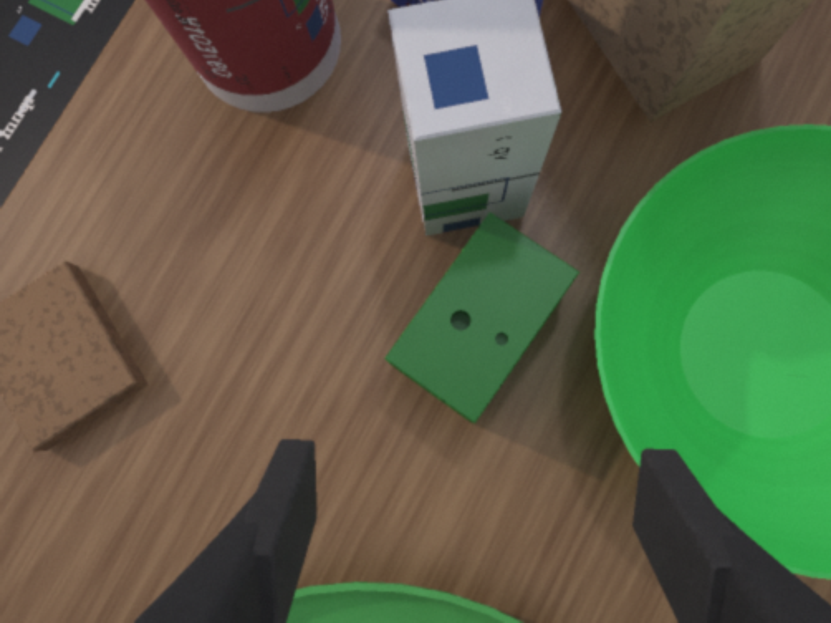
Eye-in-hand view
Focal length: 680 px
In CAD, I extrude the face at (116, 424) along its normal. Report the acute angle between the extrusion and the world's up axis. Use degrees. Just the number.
0
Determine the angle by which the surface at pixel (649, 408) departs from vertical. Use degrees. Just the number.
45
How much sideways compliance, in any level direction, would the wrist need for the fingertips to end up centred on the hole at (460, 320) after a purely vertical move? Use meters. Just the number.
0.05
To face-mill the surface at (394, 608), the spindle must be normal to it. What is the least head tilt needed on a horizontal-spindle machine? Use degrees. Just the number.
65
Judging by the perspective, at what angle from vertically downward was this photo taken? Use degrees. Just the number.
10
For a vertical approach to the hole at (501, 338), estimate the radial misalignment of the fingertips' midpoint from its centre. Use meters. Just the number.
0.04
